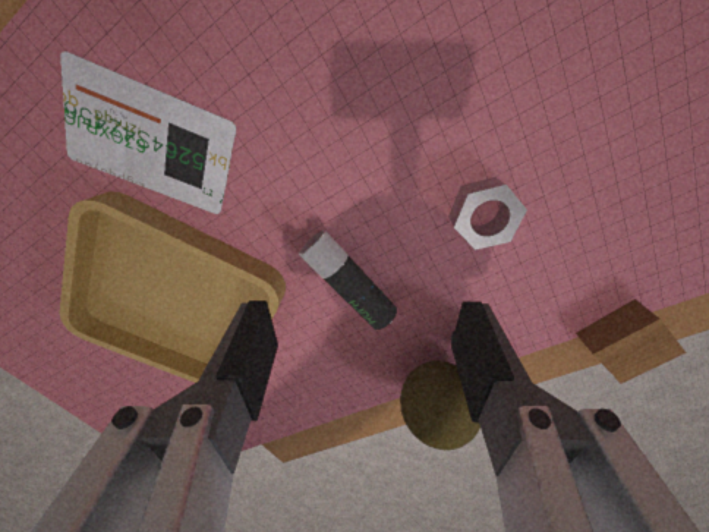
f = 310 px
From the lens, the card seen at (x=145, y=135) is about 16.8 centimeters away.
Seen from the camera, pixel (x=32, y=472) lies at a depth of 171.4 centimeters.
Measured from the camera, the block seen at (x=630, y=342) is 18.8 centimeters away.
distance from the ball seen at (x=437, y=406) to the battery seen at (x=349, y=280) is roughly 9.6 centimeters
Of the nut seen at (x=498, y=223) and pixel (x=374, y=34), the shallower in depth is pixel (x=374, y=34).
